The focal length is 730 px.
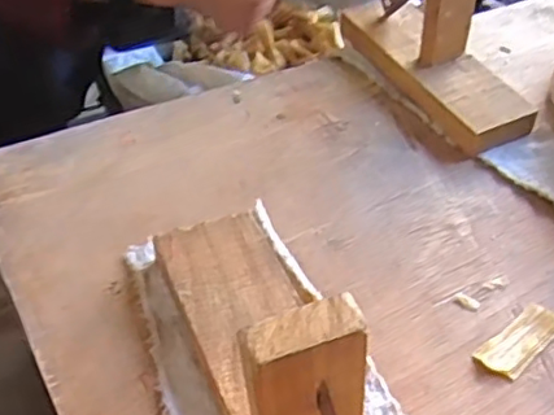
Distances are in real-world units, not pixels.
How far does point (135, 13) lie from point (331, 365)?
0.475m

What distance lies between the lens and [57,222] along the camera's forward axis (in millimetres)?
460

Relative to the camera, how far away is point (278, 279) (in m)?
0.392

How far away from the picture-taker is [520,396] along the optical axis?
0.362 m

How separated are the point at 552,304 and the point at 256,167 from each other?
210 millimetres

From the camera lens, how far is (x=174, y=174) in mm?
485

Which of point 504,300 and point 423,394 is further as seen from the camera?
point 504,300

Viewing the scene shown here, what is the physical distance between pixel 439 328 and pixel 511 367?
0.046m

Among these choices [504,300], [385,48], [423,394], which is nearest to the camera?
[423,394]

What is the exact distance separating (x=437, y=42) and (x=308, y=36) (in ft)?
0.621

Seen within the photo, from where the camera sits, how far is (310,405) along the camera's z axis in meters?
0.263

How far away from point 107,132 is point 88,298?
0.152 m

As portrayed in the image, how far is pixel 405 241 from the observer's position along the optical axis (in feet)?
1.459

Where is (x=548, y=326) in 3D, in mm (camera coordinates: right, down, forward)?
(152, 66, 389)

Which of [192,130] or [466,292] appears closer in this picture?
[466,292]

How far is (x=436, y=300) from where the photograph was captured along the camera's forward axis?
1.348ft

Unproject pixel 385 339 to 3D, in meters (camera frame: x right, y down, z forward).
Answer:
(0.060, 0.072, 0.387)

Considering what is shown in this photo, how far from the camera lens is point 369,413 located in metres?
0.354

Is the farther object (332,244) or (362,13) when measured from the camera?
(362,13)

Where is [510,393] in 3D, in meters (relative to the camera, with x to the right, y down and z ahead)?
(0.123, 0.097, 0.363)

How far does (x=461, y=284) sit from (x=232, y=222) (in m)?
0.139

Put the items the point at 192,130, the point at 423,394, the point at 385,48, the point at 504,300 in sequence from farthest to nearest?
the point at 385,48
the point at 192,130
the point at 504,300
the point at 423,394

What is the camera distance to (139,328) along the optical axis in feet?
1.289
